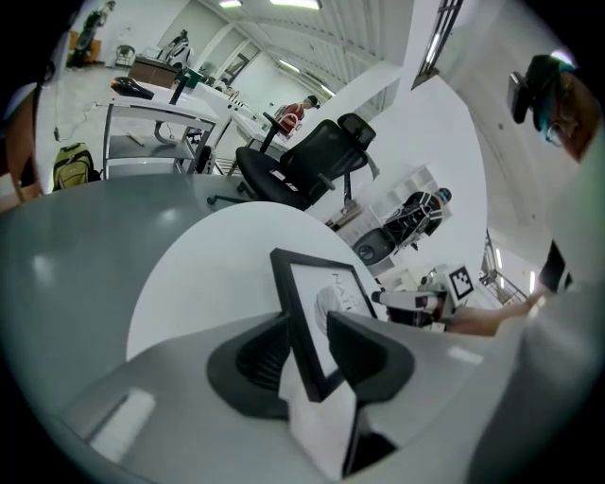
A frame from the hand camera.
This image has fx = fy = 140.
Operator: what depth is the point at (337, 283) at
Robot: 215 millimeters
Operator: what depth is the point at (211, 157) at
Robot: 1123 millimeters
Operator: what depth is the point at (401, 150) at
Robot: 1788 millimeters
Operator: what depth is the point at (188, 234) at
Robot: 107 millimeters
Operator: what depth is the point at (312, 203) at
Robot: 913 millimeters
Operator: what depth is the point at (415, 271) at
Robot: 2318 millimeters
